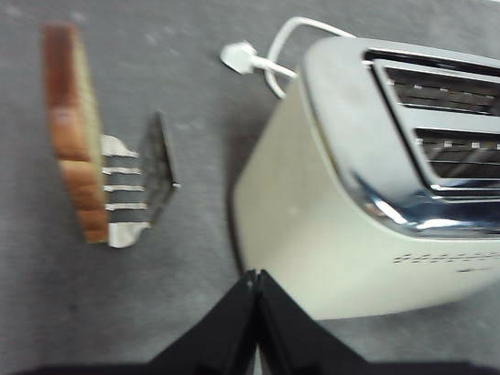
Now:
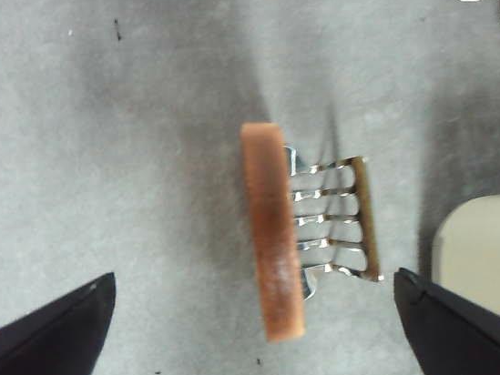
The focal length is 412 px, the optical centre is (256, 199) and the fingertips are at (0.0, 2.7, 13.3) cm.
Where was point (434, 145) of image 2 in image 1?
[231, 147]
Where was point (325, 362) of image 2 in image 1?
[143, 306]
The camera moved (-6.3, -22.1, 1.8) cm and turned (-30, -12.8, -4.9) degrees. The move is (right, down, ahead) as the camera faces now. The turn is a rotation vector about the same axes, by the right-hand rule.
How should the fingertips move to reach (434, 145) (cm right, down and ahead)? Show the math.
In image 1: (231, 147)
Lens distortion: small
Without the rotation = (231, 147) rotated by (30, 12.8, 4.9) degrees = (348, -115)
Shift in y = -115 - 145 = -260 px
Pixels from centre = -115 - 199 = -314 px
Depth = (focal length · move down - pixels from centre · move ahead) / shift = (412 · (-22.1) - (-314) · 1.8) / (-260) = (-9105.2 - (-565.2)) / (-260) = -8540 / (-260) = 32.8 cm
Right of the camera = (x - centre x) · depth / focal length = (434 - 256) · 32.8 / 412 = 14.2 cm
Down from the camera = (y - centre y) · depth / focal length = (145 - 199) · 32.8 / 412 = -4.3 cm
Offset = (right, down, depth) - fingertips = (14.2, -4.3, 32.8) - (0.0, 2.7, 13.3) = (14.2, -7.0, 19.5) cm
If I closed now, would that point be between the fingertips? no
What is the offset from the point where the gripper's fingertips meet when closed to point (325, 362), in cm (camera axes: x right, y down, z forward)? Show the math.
In image 1: (143, 306)
Lens distortion: small
Without the rotation = (143, 306) rotated by (30, 12.8, 4.9) degrees = (240, 79)
Shift in y = 79 - 362 = -283 px
Pixels from centre = 79 - 199 = -120 px
Depth = (focal length · move down - pixels from centre · move ahead) / shift = (412 · (-22.1) - (-120) · 1.8) / (-283) = (-9105.2 - (-216)) / (-283) = -8889.2 / (-283) = 31.4 cm
Right of the camera = (x - centre x) · depth / focal length = (325 - 256) · 31.4 / 412 = 5.3 cm
Down from the camera = (y - centre y) · depth / focal length = (362 - 199) · 31.4 / 412 = 12.4 cm
Offset = (right, down, depth) - fingertips = (5.3, 12.4, 31.4) - (0.0, 2.7, 13.3) = (5.3, 9.7, 18.1) cm
If I closed now, would that point be between the fingertips? no
